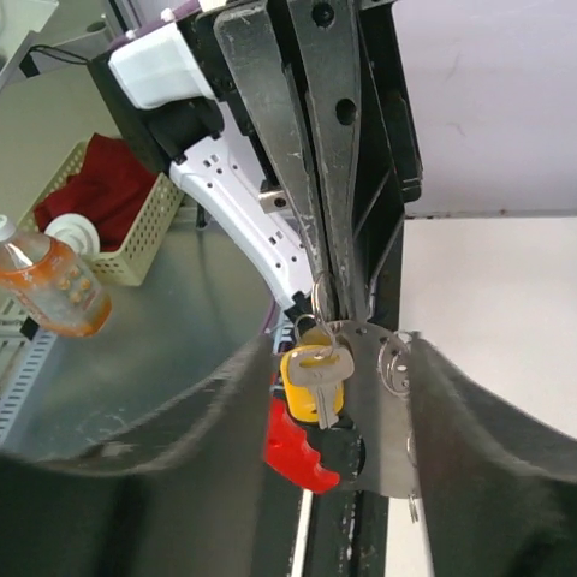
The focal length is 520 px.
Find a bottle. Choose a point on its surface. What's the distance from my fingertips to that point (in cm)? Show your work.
Where the fingertips would meet: pixel (338, 347), depth ≈ 14.9 cm
Bottle: pixel (41, 271), depth ≈ 64.1 cm
Ahead = object depth − fingertip depth = 64.1 − 14.9 = 49.2 cm
Right of the fingertips ≈ -37.5 cm
Down from the fingertips ≈ -3.9 cm
Total distance = √(ahead² + right² + down²) = √(49.2² + (-37.5)² + (-3.9)²) = 62.0 cm
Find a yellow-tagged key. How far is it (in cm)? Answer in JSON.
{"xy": [316, 369], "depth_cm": 18.7}
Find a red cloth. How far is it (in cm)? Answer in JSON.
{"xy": [105, 192], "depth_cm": 86.5}
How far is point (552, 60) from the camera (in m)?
0.655
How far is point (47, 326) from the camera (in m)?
0.715
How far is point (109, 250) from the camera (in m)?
0.797
